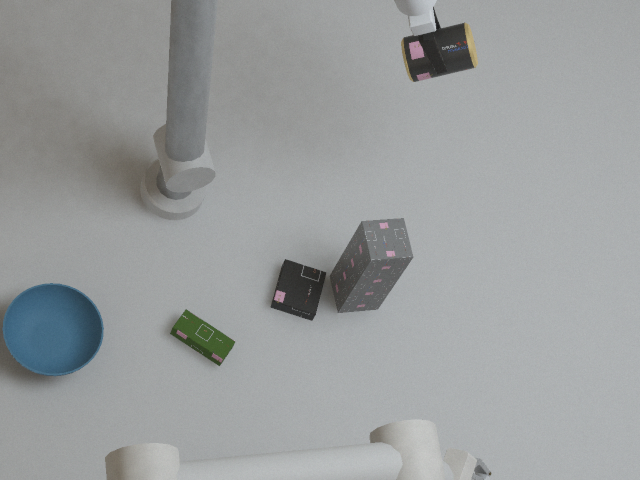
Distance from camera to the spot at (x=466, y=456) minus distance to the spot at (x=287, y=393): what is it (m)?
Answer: -0.36 m
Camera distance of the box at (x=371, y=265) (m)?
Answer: 2.44 m
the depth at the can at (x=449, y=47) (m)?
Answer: 2.41 m
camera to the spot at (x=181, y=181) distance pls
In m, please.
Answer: 2.50 m
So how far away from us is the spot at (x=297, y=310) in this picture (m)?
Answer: 2.57 m
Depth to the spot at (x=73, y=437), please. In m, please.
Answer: 2.39 m
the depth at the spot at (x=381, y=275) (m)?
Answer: 2.49 m
